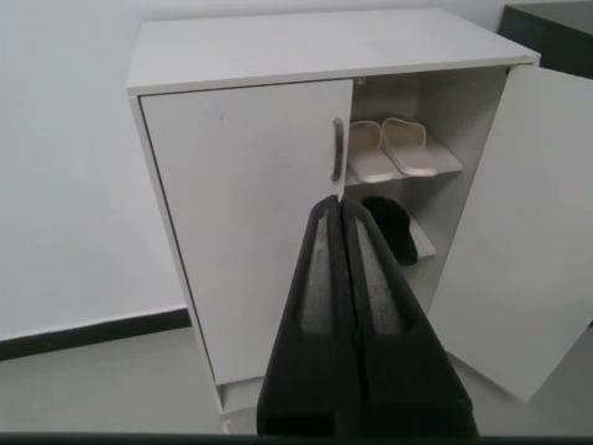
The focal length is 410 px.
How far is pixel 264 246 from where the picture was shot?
2.062 ft

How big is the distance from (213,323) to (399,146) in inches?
17.96

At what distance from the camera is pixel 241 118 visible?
485mm

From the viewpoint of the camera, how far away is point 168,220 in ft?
1.78

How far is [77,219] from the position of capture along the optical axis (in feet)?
2.79

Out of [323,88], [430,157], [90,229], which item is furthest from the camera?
[90,229]

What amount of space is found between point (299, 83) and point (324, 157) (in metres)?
0.11

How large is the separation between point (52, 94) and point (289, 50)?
43.5 cm

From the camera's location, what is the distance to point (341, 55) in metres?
0.51

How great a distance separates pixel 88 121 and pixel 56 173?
0.13m

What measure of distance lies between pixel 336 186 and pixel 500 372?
617 mm

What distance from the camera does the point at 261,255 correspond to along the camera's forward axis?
63.9cm

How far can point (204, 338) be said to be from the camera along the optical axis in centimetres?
72.7

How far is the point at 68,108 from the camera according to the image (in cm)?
71.1

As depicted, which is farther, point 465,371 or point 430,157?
point 465,371

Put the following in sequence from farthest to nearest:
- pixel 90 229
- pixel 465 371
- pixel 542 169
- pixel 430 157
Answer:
1. pixel 465 371
2. pixel 90 229
3. pixel 430 157
4. pixel 542 169

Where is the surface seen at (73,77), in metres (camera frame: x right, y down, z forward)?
(-0.370, -0.241, 0.684)

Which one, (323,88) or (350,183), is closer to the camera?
(323,88)

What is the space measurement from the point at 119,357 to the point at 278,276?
2.079 ft

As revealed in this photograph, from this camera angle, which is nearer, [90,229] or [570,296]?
[570,296]

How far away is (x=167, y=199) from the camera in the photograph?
52.6 cm

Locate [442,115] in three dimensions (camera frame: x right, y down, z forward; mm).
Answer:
(276, -202, 764)

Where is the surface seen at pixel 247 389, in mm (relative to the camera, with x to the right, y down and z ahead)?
(-119, 407, 986)
